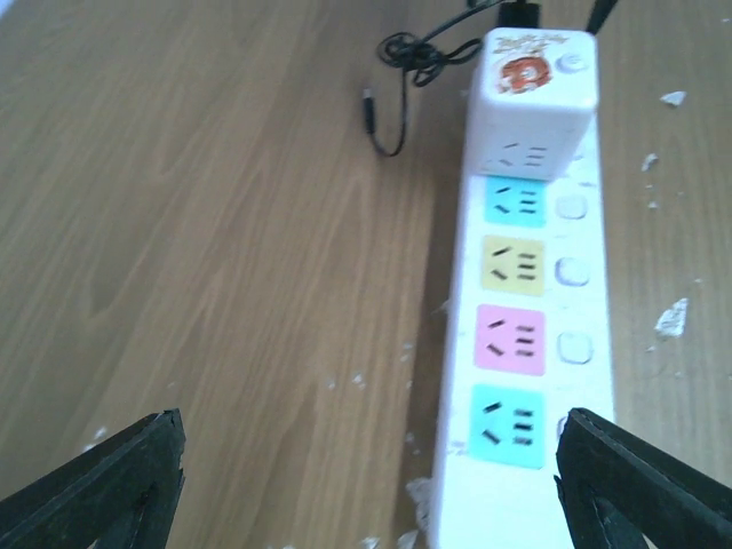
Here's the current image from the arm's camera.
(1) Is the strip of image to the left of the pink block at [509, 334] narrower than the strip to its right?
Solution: no
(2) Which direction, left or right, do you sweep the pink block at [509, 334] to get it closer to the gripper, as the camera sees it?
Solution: left
